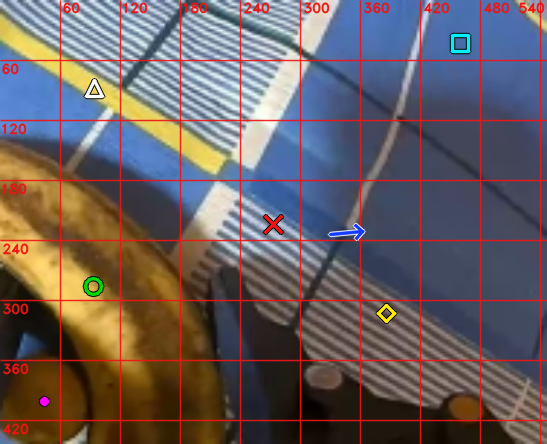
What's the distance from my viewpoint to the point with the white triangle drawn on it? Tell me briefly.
About 13.4cm from the camera.

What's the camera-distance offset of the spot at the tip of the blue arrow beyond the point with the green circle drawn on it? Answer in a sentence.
The gap is 5.0cm.

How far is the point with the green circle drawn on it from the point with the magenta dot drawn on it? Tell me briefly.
Looks like 2.9cm.

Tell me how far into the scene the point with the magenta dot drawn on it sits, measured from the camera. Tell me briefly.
Close to 9.7cm.

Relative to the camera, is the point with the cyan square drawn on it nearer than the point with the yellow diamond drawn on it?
no

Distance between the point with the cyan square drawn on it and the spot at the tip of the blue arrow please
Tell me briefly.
About 9.2cm apart.

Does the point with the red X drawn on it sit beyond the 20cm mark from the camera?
no

